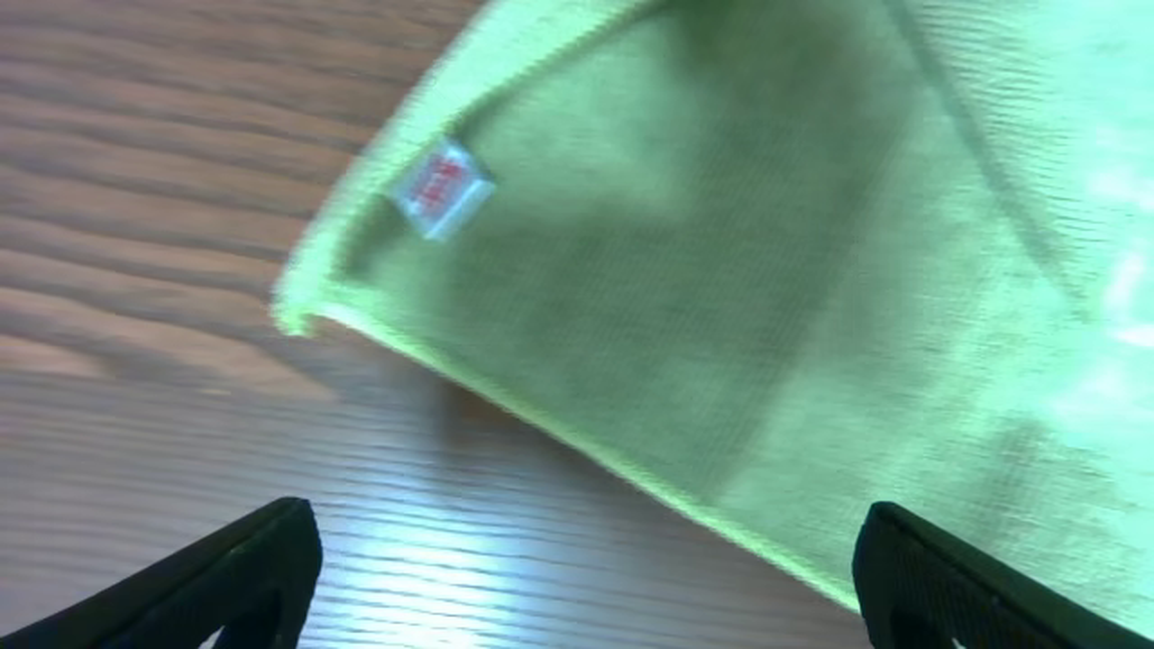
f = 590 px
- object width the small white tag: 2.3 cm
